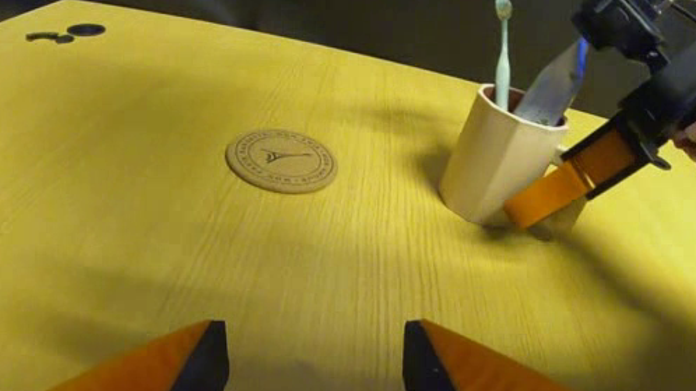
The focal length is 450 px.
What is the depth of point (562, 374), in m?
0.203
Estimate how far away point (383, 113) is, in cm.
48.1
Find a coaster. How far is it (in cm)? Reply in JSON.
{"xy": [278, 158], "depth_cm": 35.7}
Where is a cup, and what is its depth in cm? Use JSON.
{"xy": [509, 147], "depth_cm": 29.3}
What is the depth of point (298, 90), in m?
0.489
